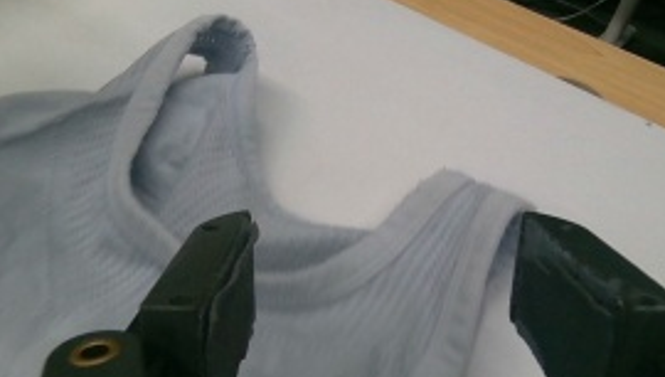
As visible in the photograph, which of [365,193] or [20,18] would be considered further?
[20,18]

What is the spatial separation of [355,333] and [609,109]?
0.686 feet

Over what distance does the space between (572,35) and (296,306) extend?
0.306 metres

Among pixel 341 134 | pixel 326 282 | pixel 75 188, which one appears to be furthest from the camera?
pixel 341 134

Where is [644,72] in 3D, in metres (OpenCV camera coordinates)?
(0.211, -0.078, 0.362)

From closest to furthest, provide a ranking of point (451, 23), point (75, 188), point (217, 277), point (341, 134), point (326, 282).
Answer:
point (217, 277) < point (326, 282) < point (75, 188) < point (341, 134) < point (451, 23)

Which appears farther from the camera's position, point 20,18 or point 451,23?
point 451,23

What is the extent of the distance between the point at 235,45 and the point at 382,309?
0.482 ft

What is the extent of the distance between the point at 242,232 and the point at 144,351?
2.8 centimetres

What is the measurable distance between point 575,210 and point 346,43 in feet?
0.536

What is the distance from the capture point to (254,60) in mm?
261

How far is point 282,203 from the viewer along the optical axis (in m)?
0.239

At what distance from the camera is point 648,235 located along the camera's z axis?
0.794 ft

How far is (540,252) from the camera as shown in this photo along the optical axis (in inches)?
3.52

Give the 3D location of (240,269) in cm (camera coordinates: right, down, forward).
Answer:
(-1.4, 1.3, 8.3)

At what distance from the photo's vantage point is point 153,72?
9.52 inches

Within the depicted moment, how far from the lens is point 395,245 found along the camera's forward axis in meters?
0.208

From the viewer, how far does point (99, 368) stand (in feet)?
0.203

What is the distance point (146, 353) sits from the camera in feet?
0.229

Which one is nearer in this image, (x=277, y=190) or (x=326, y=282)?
(x=326, y=282)

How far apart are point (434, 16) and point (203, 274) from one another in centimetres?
34.9

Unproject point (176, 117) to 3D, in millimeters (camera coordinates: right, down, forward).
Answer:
(-71, -32, 246)

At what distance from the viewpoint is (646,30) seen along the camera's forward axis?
1.640m
